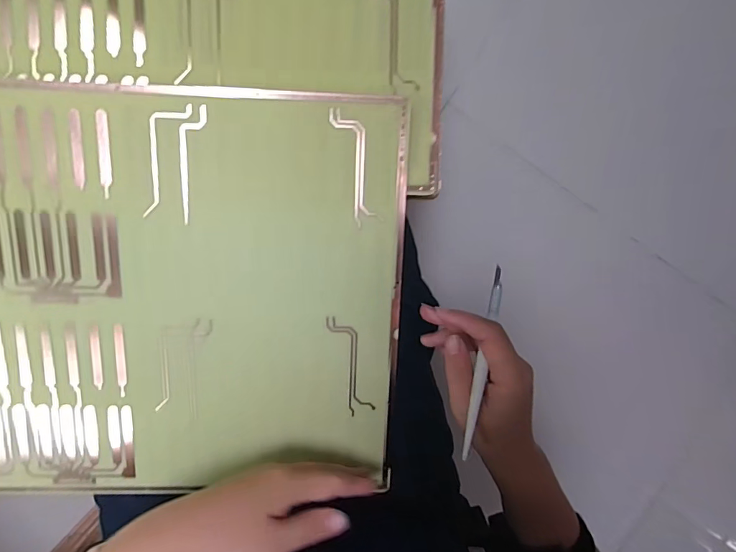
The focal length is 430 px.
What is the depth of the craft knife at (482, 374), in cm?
32.9
